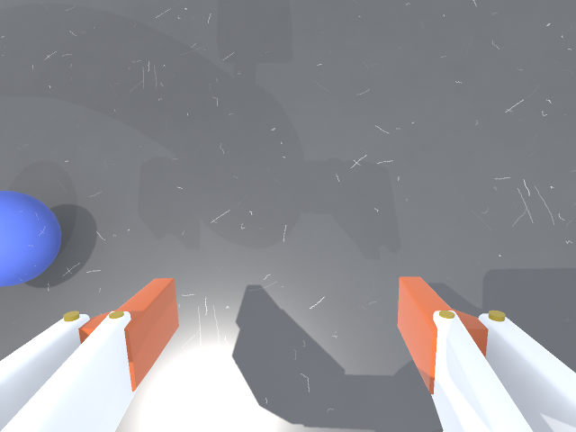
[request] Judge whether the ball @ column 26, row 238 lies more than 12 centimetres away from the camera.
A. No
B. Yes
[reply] B.
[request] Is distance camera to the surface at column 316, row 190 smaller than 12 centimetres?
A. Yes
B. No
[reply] B.
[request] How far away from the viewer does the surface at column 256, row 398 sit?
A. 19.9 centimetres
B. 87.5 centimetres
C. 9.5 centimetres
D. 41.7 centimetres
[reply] A.
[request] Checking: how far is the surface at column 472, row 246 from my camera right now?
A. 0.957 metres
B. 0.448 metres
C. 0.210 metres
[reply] C.
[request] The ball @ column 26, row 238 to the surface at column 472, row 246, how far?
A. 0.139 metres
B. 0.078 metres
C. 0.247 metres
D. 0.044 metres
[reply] C.
